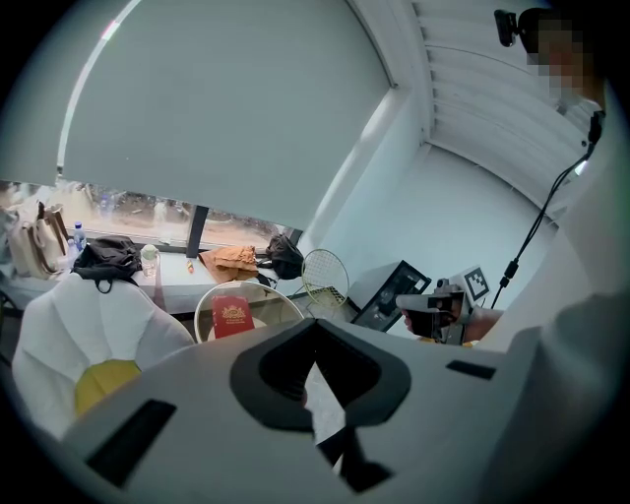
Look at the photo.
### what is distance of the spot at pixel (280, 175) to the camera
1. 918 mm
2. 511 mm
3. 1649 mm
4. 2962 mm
1. 918 mm

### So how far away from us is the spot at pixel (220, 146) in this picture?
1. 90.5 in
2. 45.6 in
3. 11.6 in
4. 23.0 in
4. 23.0 in

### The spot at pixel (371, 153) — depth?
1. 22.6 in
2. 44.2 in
2. 44.2 in

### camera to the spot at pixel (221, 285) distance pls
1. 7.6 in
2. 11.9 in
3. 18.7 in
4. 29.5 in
4. 29.5 in

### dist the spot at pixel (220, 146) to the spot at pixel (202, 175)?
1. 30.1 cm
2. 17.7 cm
2. 17.7 cm

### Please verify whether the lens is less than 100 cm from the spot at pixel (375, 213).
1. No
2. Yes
1. No

